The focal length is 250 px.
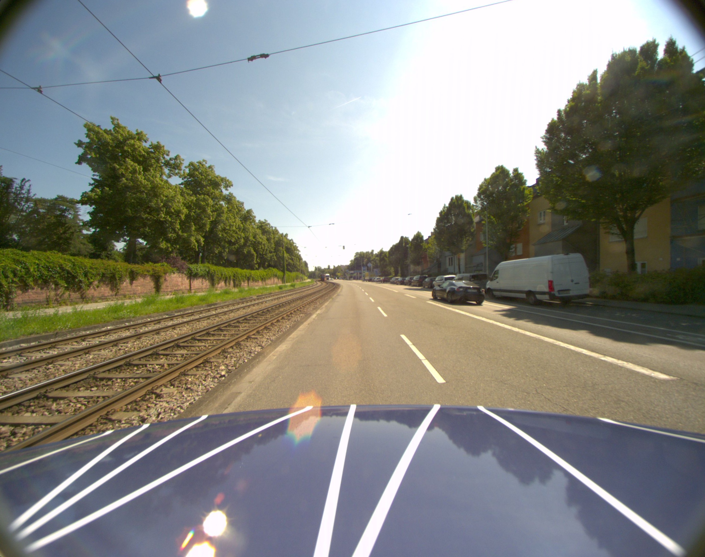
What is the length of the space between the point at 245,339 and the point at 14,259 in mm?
13123

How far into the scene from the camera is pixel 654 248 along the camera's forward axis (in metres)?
14.8

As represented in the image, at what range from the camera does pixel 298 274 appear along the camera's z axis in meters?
79.2

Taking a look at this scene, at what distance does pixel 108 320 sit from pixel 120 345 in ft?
11.9

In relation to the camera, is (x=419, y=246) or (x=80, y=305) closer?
(x=80, y=305)

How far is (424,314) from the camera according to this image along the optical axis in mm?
10375

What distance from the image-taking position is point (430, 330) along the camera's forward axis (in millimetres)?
7355

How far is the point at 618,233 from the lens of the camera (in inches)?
666

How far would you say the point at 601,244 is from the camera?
1794cm

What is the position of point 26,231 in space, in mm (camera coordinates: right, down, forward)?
(-24286, -3684, 18376)

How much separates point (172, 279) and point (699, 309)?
3200 cm

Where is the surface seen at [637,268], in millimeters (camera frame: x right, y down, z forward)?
(15909, -718, 13871)

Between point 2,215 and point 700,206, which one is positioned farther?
point 2,215

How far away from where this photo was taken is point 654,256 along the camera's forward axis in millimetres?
14865

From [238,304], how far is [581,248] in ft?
80.5

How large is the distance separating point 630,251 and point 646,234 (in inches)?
121

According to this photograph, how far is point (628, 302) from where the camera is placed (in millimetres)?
12798

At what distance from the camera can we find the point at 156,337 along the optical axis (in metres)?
7.39

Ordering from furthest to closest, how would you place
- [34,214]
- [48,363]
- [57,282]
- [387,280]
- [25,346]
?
[387,280]
[34,214]
[57,282]
[25,346]
[48,363]

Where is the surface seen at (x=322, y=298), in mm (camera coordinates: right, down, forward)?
(-2604, 1392, 20243)

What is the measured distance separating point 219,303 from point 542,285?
60.2ft

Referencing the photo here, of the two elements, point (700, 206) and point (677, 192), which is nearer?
point (677, 192)

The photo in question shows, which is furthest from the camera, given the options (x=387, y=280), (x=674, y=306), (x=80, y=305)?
(x=387, y=280)
